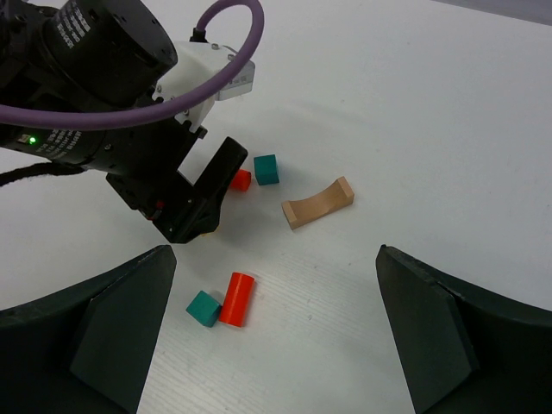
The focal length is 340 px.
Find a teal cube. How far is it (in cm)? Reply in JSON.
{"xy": [203, 308], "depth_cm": 32.9}
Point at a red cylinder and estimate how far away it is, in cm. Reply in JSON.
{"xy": [240, 288], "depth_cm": 33.4}
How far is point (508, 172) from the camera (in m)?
0.366
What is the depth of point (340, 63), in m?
0.460
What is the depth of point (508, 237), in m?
0.340
